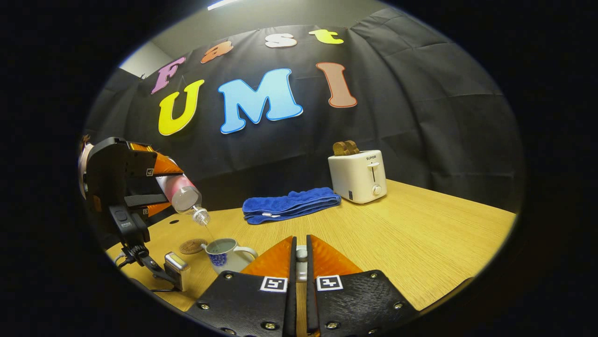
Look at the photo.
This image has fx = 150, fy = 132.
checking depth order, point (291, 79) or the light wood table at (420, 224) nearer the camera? The nearer one is the light wood table at (420, 224).
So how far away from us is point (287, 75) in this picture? Estimated at 0.599 m.
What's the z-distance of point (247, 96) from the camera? Close to 0.599 m.
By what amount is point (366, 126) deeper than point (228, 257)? 0.485 m farther.
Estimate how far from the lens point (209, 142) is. I'd estimate 0.599 m.
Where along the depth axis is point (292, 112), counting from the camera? About 0.611 m from the camera.
